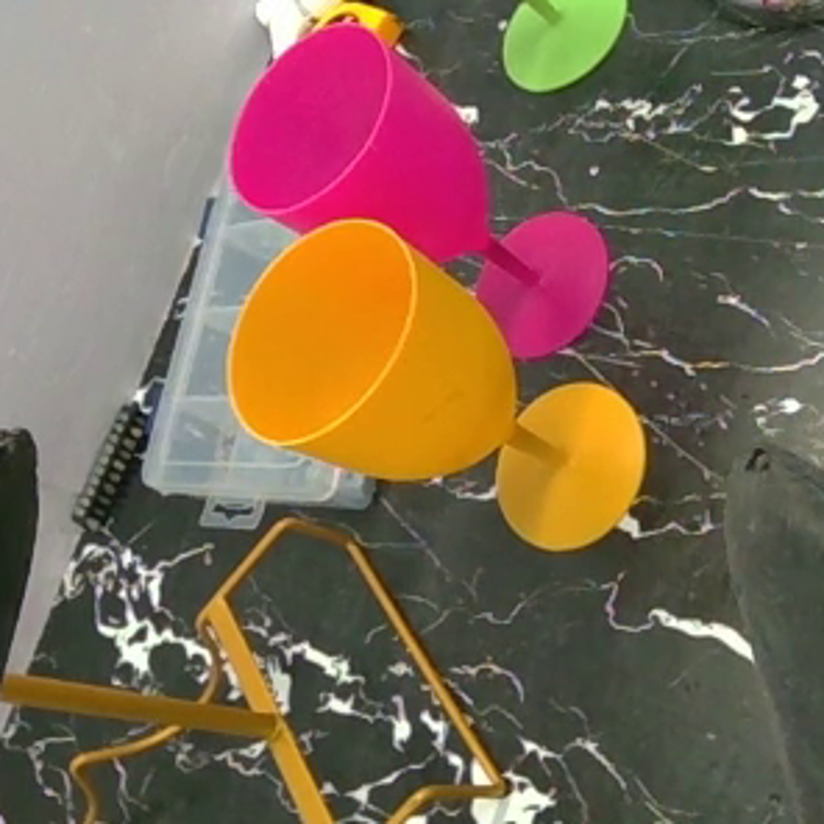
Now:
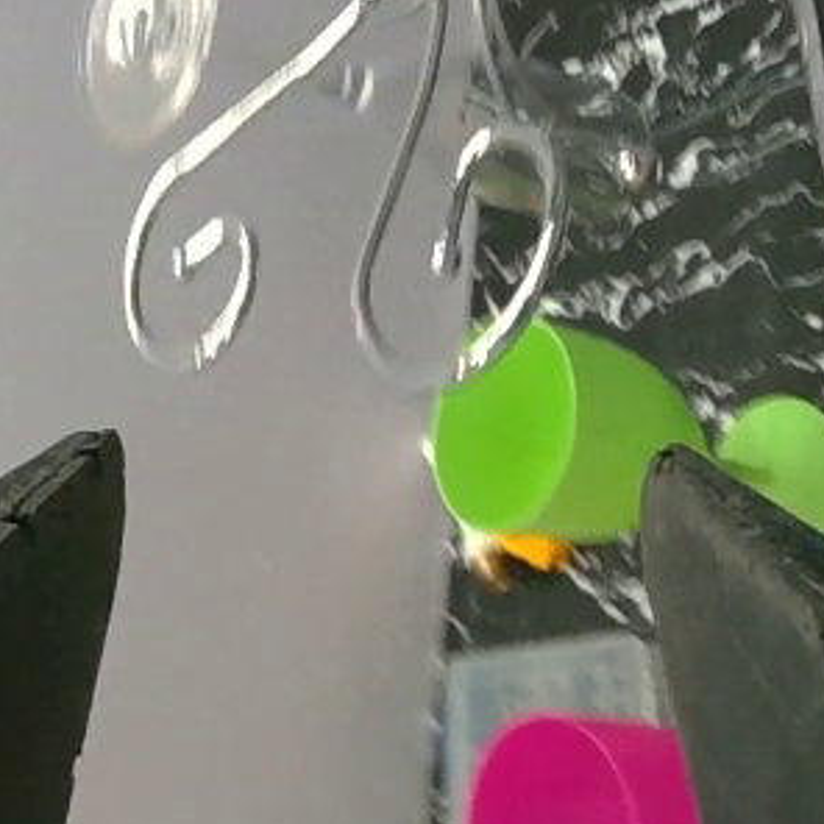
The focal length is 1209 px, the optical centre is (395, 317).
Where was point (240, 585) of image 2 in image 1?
[63, 39]
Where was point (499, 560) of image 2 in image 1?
hidden
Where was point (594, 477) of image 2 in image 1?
out of view
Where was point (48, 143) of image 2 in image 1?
out of view
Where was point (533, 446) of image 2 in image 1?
out of view
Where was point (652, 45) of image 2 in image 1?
out of view
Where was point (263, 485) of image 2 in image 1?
out of view
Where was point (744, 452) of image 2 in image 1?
out of view
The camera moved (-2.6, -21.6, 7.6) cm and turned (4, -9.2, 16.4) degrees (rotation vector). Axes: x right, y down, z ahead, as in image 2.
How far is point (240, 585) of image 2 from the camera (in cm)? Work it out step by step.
Same point in image 1: (63, 39)
Lens distortion: small
Without the rotation = (63, 39) rotated by (-4, 9.2, -16.4) degrees = (215, 206)
Disparity in y = 206 - 585 = -379 px
Pixels from centre = 206 - 317 = -111 px
Depth = (focal length * move down - pixels from centre * move ahead) / disparity = (1209 * (-21.6) - (-111) * 7.6) / (-379) = (-26114.4 - (-843.6)) / (-379) = -25270.8 / (-379) = 66.7 cm
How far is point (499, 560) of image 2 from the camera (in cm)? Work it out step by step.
Same point in image 1: hidden, so can't triangulate
Depth by eye ~ 67.3 cm
